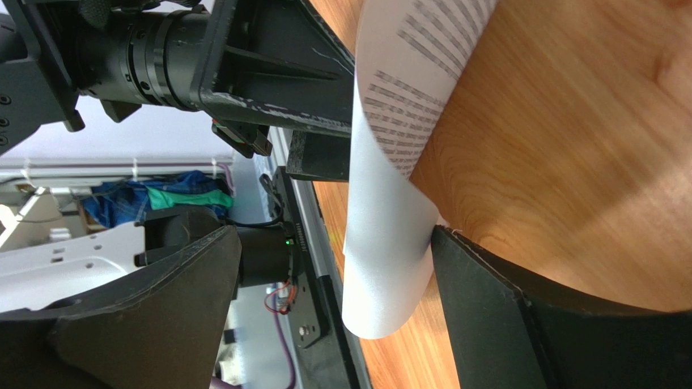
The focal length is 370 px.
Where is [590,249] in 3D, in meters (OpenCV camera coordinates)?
(0.090, 0.020, 0.136)

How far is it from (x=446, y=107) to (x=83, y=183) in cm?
69.7

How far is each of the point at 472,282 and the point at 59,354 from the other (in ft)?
0.305

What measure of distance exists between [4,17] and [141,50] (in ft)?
0.286

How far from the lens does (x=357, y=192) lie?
122 millimetres

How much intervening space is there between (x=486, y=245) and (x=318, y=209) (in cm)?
21.2

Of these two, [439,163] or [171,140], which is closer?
[439,163]

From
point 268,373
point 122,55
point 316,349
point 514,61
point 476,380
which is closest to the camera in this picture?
point 476,380

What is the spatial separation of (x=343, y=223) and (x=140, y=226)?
0.621ft

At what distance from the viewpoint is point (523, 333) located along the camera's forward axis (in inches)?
2.98

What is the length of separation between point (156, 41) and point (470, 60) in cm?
16.7

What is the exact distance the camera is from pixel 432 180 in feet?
0.695

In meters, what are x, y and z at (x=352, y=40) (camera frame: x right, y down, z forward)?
(0.005, -0.121, 0.286)

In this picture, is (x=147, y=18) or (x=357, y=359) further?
(x=357, y=359)

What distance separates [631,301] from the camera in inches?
4.94

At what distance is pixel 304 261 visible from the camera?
0.373 metres

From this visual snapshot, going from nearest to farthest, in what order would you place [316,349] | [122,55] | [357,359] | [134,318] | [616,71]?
[134,318]
[616,71]
[122,55]
[357,359]
[316,349]

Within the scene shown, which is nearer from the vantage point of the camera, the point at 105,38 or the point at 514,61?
the point at 514,61

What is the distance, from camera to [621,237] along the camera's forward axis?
0.417 ft

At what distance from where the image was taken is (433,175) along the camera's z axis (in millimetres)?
211

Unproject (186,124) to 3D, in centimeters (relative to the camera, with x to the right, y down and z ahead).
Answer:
(-30.4, -13.3, 68.4)

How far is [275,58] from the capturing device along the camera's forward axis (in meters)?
0.153

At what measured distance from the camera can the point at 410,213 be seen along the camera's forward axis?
0.414 ft
